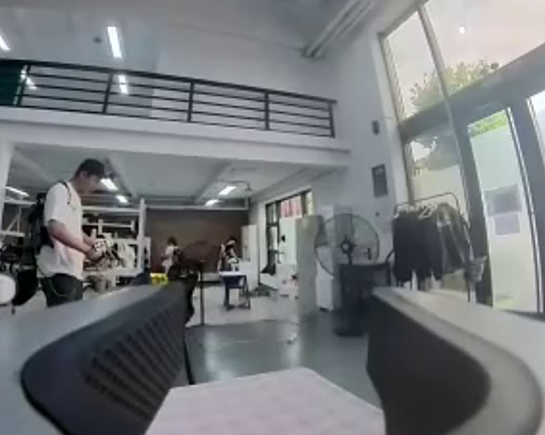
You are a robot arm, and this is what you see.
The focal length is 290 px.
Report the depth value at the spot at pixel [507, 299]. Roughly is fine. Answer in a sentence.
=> Its depth is about 2.8 meters.
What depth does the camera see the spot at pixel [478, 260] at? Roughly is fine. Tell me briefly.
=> About 2.9 meters from the camera.
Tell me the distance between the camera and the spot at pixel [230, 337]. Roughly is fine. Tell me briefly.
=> Somewhere near 3.8 meters.
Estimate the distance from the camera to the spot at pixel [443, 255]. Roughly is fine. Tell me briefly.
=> Roughly 3.0 meters.
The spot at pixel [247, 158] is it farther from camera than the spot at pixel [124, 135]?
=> Yep.
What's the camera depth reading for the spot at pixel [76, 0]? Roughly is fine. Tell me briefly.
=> Somewhere near 3.6 meters.
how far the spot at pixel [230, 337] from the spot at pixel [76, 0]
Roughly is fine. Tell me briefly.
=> Roughly 6.1 meters.
